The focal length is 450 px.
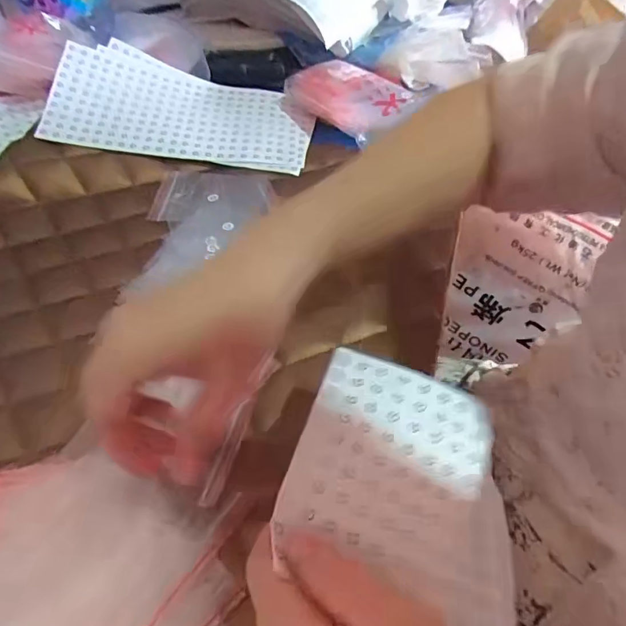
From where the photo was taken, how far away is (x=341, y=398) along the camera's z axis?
23.0cm

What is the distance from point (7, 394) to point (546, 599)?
358mm

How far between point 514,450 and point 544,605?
0.292 feet

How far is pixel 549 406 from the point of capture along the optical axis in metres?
0.305

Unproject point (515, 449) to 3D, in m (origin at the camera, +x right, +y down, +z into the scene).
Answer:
(0.139, 0.094, 0.306)

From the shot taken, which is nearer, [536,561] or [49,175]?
[536,561]

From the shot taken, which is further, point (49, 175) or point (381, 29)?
point (381, 29)

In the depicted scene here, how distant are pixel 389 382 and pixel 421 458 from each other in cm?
4.2

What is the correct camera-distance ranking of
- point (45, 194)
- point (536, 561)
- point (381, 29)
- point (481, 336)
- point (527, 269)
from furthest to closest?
point (481, 336) > point (527, 269) > point (381, 29) > point (45, 194) > point (536, 561)

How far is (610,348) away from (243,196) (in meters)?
0.314

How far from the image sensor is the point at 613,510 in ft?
0.715

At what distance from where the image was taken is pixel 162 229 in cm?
39.1

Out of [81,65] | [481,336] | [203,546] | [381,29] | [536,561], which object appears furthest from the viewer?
[481,336]

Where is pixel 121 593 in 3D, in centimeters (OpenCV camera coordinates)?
(-9.5, 14.0, 22.4)

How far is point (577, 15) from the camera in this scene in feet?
3.389

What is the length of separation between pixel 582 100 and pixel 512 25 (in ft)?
1.945

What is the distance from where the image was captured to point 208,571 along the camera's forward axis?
0.230 metres

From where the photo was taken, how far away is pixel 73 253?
381 mm

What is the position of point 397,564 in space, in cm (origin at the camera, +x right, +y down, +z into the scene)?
(3.7, 11.1, 19.7)

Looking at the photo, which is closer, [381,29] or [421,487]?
[421,487]

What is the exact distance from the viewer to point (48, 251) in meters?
0.383

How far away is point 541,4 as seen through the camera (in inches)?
44.18
